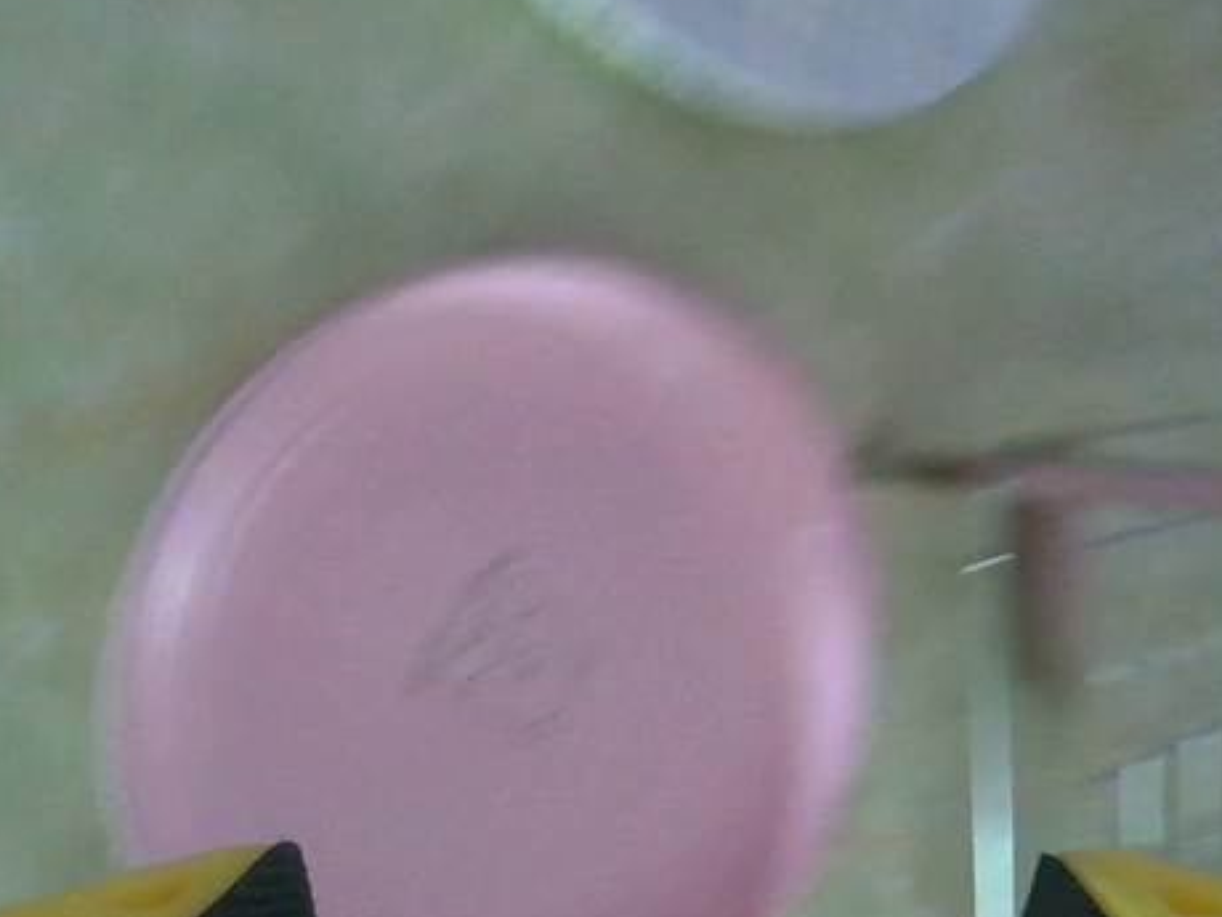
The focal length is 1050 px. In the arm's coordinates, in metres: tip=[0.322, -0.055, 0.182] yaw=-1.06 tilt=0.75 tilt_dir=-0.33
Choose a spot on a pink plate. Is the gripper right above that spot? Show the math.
Pink plate: at (495, 604)
Spot straight below the gripper: (249, 612)
Offset right in the picture ~ 0.061 m
Offset up in the picture ~ -0.002 m
Picture right, in the arm's axes = (cos(yaw), sin(yaw)) = (cos(-1.06), sin(-1.06)) = (0.489, -0.872)
Picture up, in the arm's axes = (-sin(yaw), cos(yaw)) = (0.872, 0.489)
Move = offset right * picture right + offset up * picture up = 0.061 * (0.489, -0.872) + (-0.002) * (0.872, 0.489) = (0.028, -0.054) m
New position = tip + move = (0.322, -0.055) + (0.028, -0.054) = (0.350, -0.109) m
Length of the move = sqrt(0.028**2 + (-0.054)**2) = 0.061 m
Lined up (within 0.02 m)? 0.061 >= 0.02, so no
